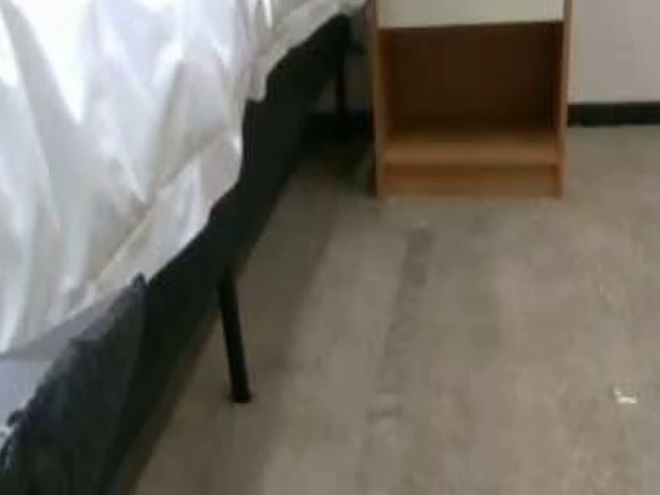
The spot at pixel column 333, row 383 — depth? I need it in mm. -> 1043
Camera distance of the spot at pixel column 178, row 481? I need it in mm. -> 906
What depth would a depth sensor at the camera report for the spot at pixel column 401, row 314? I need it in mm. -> 1173
